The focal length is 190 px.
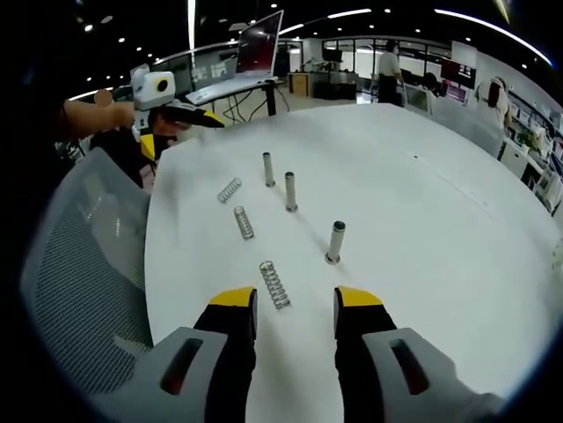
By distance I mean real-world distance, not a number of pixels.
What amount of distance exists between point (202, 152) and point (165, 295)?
389 mm

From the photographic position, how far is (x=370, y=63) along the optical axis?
3.91 meters

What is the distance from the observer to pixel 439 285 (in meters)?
0.15

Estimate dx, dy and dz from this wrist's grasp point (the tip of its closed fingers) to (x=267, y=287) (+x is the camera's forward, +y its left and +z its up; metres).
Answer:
(0.055, 0.026, -0.020)

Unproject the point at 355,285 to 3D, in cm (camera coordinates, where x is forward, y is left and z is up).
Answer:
(17.4, -7.0, -8.0)

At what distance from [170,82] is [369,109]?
789 mm

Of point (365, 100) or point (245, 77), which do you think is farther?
point (365, 100)

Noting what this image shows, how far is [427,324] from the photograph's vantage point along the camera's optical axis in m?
0.12

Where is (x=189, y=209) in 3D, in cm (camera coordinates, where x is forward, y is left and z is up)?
(28.1, 16.5, -0.1)

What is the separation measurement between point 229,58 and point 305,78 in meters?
2.28

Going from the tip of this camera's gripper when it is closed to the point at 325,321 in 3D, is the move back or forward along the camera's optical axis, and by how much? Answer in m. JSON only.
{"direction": "forward", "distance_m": 0.025}

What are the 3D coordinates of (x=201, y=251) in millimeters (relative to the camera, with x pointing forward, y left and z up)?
(217, 111, -55)

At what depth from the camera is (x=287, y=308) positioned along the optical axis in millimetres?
163

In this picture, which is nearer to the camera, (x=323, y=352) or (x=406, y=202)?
(x=323, y=352)

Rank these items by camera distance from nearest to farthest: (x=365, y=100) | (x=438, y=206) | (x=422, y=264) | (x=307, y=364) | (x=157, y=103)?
1. (x=307, y=364)
2. (x=422, y=264)
3. (x=157, y=103)
4. (x=438, y=206)
5. (x=365, y=100)

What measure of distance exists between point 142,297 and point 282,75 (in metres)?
6.09

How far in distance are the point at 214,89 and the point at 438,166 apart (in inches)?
27.34

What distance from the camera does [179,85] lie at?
3.75 metres

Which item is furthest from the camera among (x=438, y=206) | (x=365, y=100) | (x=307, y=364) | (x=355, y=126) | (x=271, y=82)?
(x=365, y=100)

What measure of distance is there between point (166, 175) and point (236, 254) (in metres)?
0.31

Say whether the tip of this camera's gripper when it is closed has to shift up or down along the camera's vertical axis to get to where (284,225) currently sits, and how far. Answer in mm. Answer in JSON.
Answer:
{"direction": "up", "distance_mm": 40}

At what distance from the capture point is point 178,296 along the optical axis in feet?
0.56

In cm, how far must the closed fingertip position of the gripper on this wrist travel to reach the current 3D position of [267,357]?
7.4

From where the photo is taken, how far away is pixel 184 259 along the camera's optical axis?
0.21m

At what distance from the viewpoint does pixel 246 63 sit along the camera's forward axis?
21.15 inches

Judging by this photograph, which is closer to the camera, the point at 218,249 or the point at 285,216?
the point at 218,249

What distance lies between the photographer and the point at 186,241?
231mm
